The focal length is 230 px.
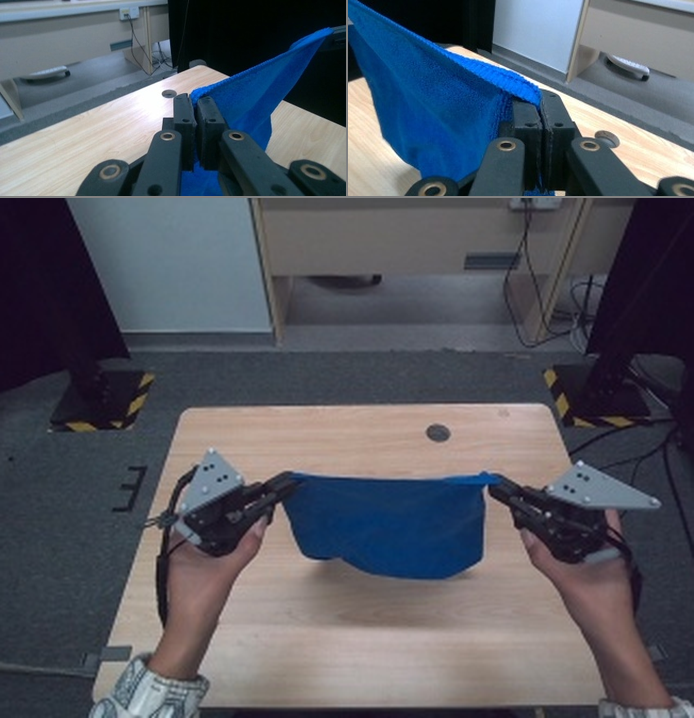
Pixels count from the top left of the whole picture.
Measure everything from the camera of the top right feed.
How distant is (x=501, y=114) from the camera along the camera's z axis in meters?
0.108

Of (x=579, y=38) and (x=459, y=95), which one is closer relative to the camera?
(x=459, y=95)

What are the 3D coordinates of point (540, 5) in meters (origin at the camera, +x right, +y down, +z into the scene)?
(0.135, -0.656, 1.637)

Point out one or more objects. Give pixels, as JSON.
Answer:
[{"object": "cloth", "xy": [427, 110]}]

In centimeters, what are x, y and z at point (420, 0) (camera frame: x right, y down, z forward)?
(-58.4, -56.3, 130.0)

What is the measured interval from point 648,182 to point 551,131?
1.333ft

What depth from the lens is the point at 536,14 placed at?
168.8cm

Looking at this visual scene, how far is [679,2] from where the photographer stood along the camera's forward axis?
3.844 ft

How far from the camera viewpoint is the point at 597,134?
0.488 m

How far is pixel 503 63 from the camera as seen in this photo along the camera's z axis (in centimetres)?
192.2

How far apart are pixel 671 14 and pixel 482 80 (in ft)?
4.751

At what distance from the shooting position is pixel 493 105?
109 mm

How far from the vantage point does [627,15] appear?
136.1 cm

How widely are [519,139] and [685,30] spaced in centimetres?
147.5

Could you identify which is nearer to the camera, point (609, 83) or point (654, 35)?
point (654, 35)

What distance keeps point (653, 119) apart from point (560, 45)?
78.2 centimetres

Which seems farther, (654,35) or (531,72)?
(531,72)

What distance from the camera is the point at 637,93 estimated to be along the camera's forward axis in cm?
174.2
